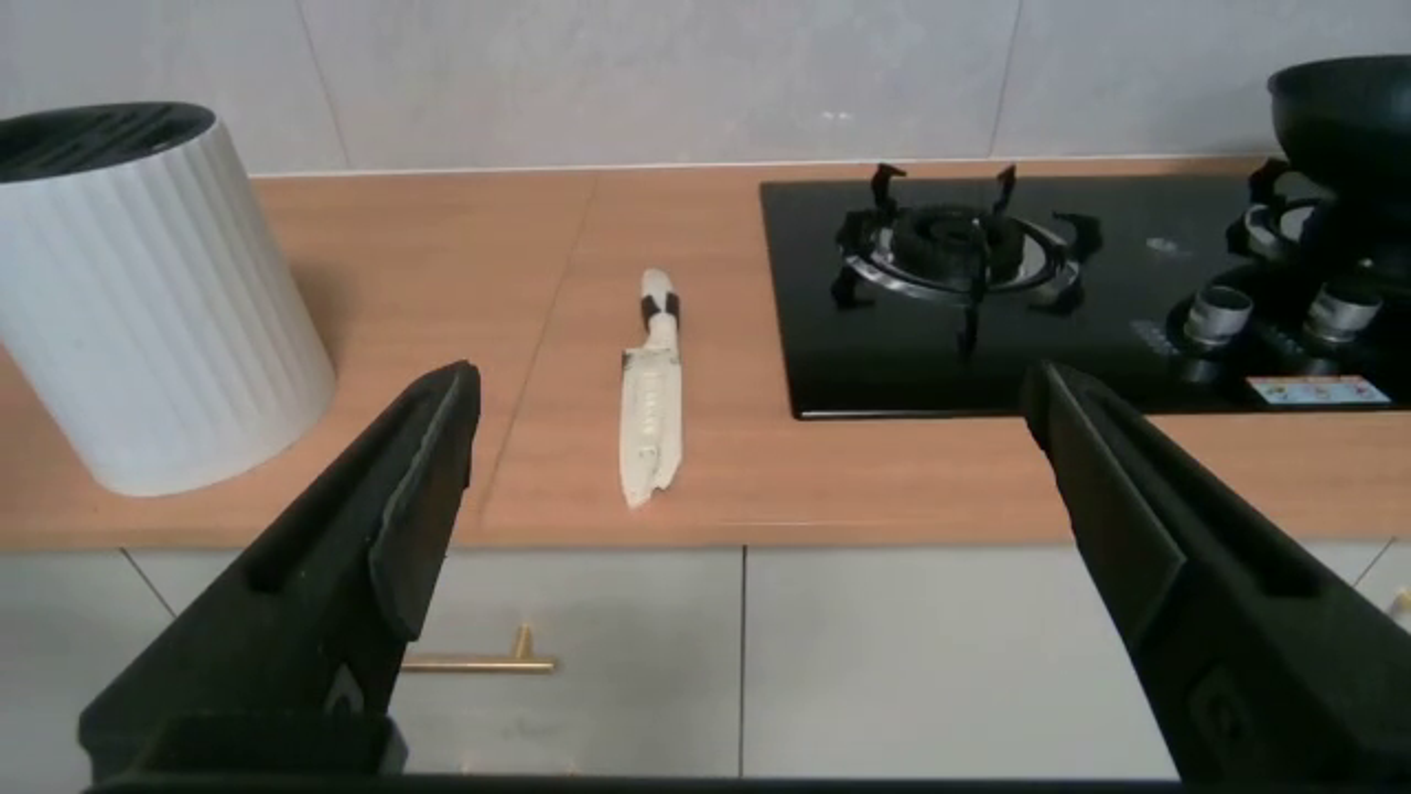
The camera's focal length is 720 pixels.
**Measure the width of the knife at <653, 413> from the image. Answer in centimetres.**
3.8 cm.

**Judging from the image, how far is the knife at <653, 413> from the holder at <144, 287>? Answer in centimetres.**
29.0 cm.

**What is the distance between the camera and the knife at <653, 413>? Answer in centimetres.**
46.3 cm.

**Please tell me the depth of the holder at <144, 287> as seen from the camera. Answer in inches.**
15.2 in.

